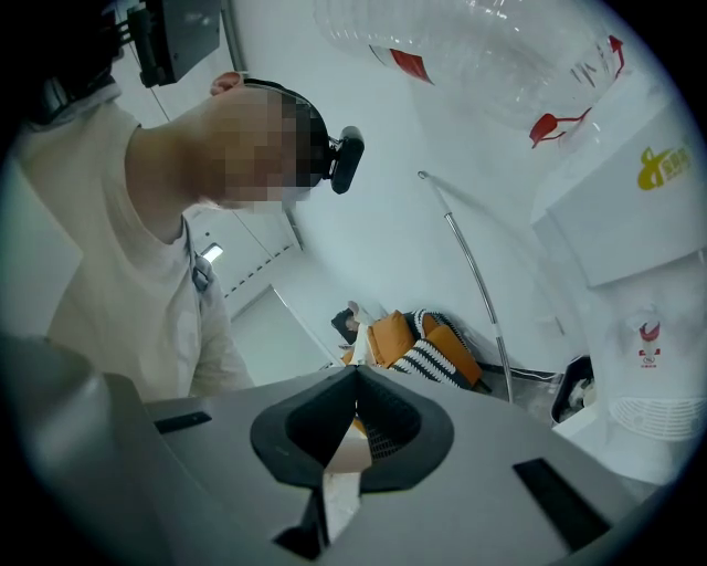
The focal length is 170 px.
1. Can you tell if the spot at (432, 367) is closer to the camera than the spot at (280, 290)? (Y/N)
Y.
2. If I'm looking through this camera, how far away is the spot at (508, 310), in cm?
Around 51 cm.
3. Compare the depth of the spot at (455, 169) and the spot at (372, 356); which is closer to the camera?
The spot at (455, 169) is closer.
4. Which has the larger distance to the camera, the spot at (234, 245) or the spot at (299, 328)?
The farther one is the spot at (299, 328).
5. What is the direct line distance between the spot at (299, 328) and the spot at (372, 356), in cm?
Close to 225 cm.
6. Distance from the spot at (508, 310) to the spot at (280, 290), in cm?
I get 364 cm.
